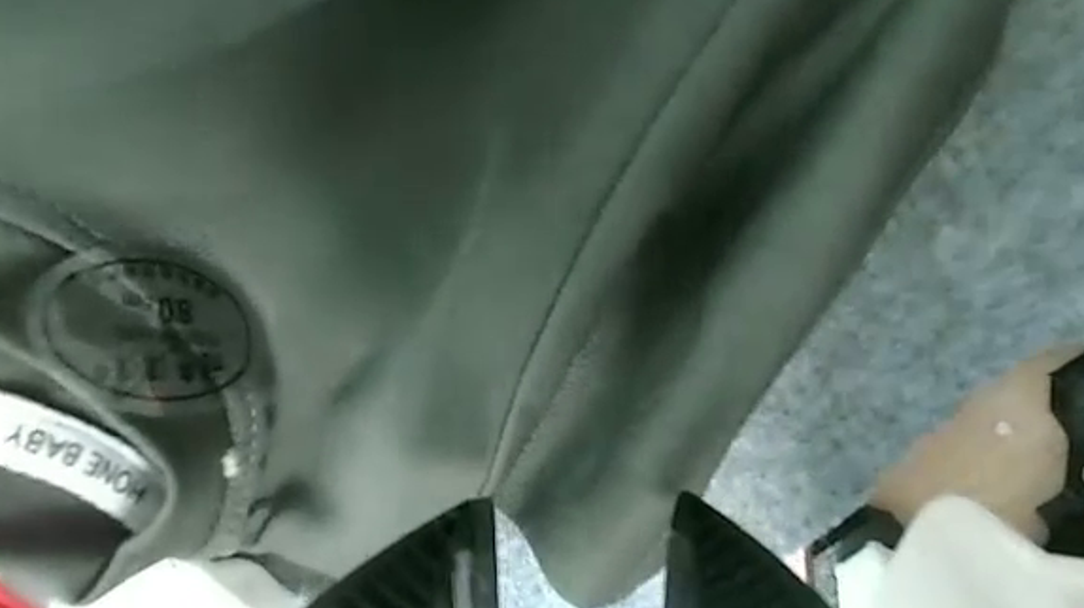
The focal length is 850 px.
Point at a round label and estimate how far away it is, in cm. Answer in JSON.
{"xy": [144, 321], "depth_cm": 13.8}
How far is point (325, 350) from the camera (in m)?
0.154
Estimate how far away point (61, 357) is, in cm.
13.3
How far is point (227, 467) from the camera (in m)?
0.150
